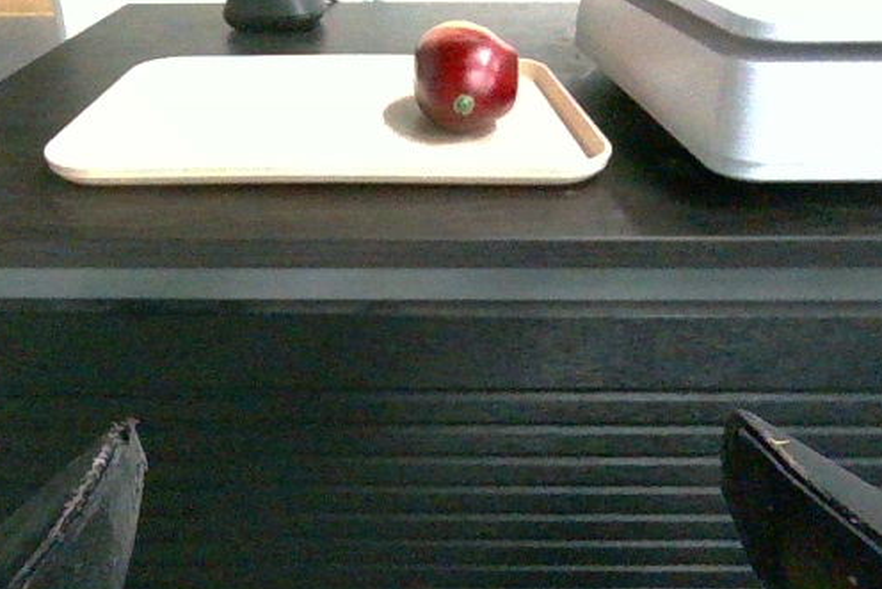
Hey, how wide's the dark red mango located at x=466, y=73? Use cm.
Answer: 6.0 centimetres
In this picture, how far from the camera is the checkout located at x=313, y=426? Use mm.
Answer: 364 millimetres
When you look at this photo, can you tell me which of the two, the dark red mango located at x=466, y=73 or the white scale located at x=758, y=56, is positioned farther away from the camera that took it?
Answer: The dark red mango
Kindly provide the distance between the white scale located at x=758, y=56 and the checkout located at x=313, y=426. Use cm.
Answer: 26.7 centimetres
